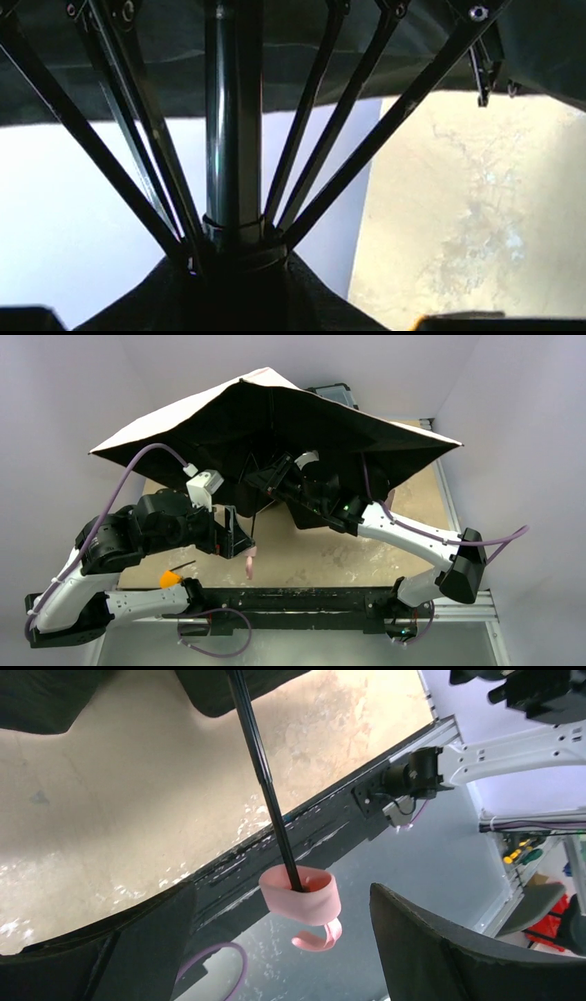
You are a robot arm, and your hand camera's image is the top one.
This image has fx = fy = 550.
Is the runner located at x=235, y=278 further away from the camera than the point at x=348, y=295? (Y/N)
N

Okay, the point at x=384, y=185 versus the point at x=80, y=188: which one's closer to the camera?
the point at x=80, y=188

What is the direct line distance between the runner located at x=235, y=278 and the point at x=384, y=185? A rough figure will do.
22 in

At what distance from the camera does the point at x=324, y=229 appear? A rough figure will do.
28 in

Is the gap between the camera and the point at x=436, y=128 smaller than 30 in? (Y/N)
Y

what is distance of the point at x=249, y=282 to the camera
A rough figure will do.
5 in

